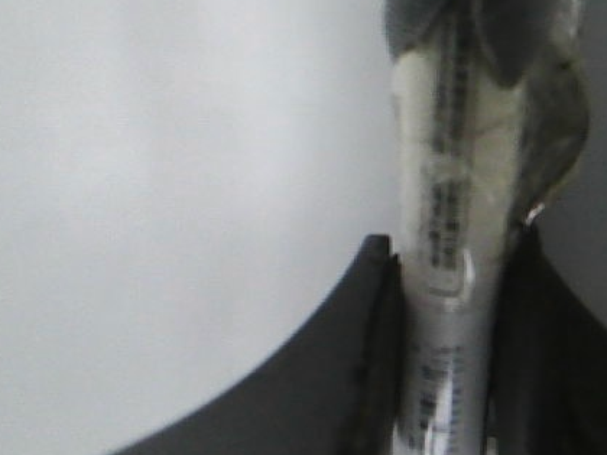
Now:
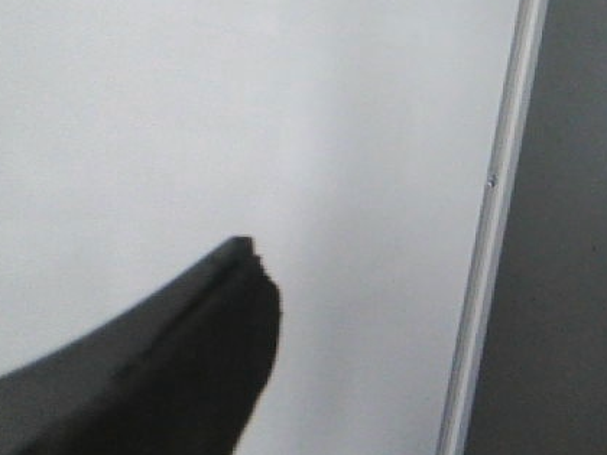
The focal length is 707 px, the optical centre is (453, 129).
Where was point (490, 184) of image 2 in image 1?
hidden
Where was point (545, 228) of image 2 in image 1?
hidden
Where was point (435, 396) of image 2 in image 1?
hidden
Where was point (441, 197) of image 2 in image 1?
hidden
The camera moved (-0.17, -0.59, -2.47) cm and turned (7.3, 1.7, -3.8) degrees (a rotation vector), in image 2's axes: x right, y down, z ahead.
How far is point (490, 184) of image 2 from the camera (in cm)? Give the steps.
Match in image 1: hidden, so can't triangulate
Estimated depth ≈ 32.8 cm
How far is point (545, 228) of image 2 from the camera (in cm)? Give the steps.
Match in image 1: hidden, so can't triangulate
Estimated depth ≈ 97.6 cm
